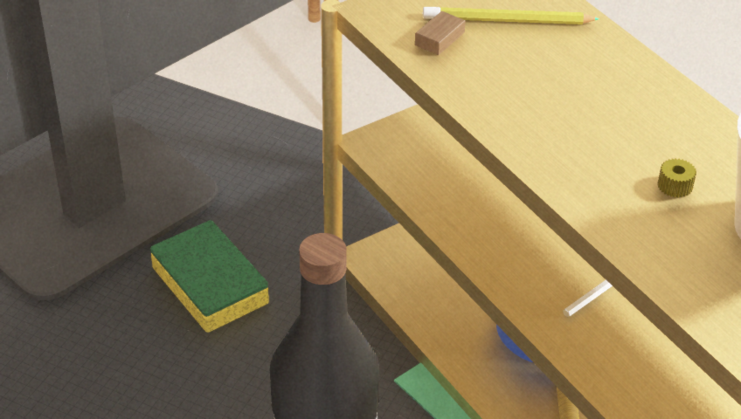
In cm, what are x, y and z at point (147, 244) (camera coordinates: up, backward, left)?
(-3.3, -133.1, 21.0)

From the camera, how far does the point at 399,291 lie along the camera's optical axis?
4.153 ft

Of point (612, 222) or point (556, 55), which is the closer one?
point (612, 222)

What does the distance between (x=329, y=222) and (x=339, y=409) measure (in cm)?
33.6

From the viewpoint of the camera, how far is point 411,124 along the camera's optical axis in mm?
1224

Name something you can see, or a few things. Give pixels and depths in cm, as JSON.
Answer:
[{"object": "block", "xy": [439, 32], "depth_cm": 107.0}, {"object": "bottle", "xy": [324, 346], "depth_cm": 93.5}]

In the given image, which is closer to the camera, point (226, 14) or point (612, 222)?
point (612, 222)

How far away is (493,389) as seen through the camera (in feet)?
3.89

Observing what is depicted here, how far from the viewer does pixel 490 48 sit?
1077 mm

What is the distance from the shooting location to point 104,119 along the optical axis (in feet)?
4.21

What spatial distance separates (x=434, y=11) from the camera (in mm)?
1097

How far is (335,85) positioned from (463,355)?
25.6cm

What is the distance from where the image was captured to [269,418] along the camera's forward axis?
118.1 centimetres

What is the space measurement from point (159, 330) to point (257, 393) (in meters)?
0.12

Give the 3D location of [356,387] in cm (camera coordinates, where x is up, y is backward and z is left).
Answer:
(-12.0, -95.4, 1.0)

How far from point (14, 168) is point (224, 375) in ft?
1.12

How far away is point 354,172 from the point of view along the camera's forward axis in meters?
1.20

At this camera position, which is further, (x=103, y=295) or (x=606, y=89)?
(x=103, y=295)
